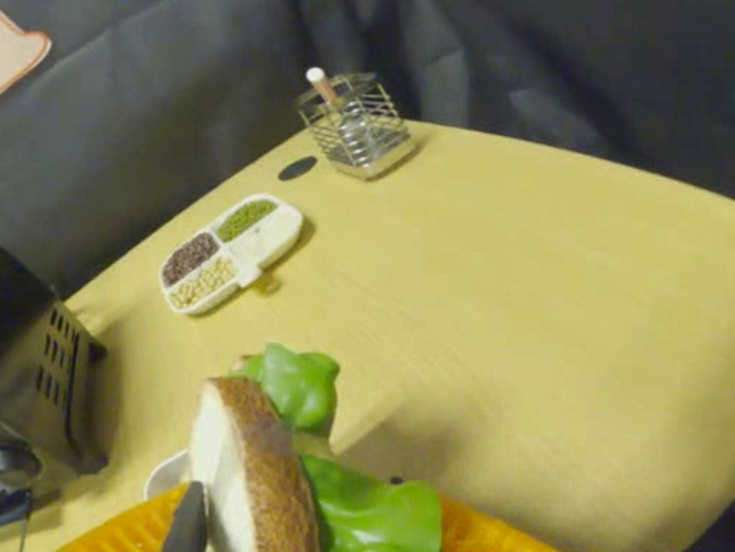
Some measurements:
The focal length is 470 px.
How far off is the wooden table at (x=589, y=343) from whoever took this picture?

22.1 centimetres

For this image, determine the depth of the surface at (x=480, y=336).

25.8 centimetres

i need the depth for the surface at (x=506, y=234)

32.0 centimetres

